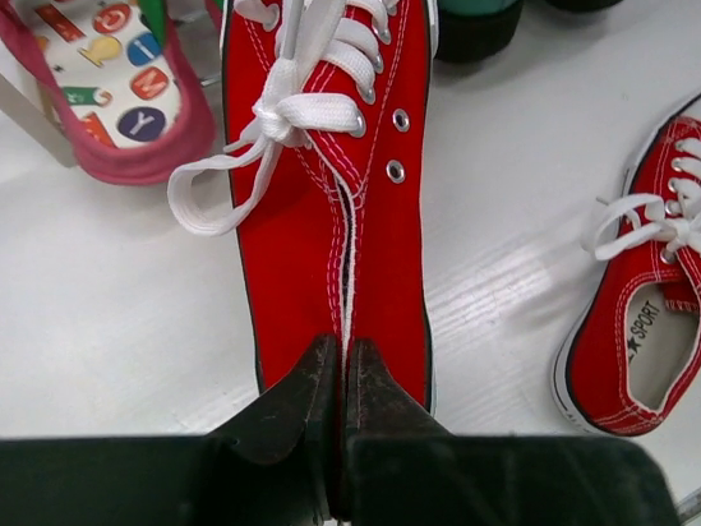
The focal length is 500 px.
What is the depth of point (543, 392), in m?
0.303
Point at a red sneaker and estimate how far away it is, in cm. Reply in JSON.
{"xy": [327, 87], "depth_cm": 14.3}
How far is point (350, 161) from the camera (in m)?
0.141
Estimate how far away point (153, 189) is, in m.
0.346
